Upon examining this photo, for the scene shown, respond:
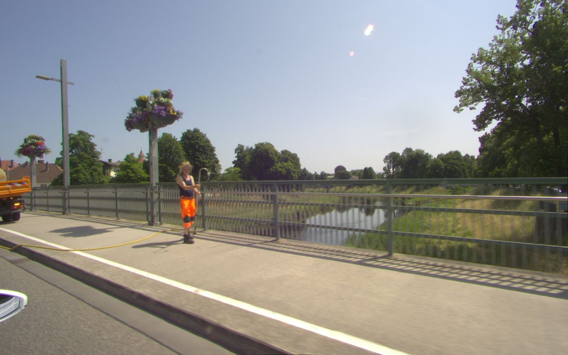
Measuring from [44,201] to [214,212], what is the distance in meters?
13.7

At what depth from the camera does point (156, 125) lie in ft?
30.1

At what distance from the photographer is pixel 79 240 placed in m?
7.07

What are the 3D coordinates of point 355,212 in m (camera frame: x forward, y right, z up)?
(5.35, 1.31, -0.52)

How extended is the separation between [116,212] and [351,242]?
2418 cm

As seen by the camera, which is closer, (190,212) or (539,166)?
(190,212)

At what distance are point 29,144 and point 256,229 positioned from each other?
645 inches

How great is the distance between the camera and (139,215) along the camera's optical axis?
9.88 m

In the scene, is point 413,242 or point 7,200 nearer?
point 7,200

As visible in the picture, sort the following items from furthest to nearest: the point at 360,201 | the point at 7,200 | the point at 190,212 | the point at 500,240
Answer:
the point at 500,240 → the point at 7,200 → the point at 190,212 → the point at 360,201

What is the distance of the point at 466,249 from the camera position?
29.7 m

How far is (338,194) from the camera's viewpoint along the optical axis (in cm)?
541

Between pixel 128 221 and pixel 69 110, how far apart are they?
24.9 ft

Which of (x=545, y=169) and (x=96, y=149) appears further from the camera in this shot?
(x=96, y=149)

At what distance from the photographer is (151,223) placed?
30.2 ft

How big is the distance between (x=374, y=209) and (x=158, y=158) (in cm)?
719

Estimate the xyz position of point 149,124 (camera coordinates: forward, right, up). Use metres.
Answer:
(9.28, -4.30, 1.80)

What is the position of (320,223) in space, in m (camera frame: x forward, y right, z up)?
(5.77, 0.71, -0.78)

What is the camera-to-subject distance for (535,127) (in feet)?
90.5

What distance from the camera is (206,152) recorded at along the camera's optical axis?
73193mm

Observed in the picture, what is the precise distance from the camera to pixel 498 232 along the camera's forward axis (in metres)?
34.5

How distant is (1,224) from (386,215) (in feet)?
42.9

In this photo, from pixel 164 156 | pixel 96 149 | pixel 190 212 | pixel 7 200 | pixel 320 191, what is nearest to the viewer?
pixel 320 191
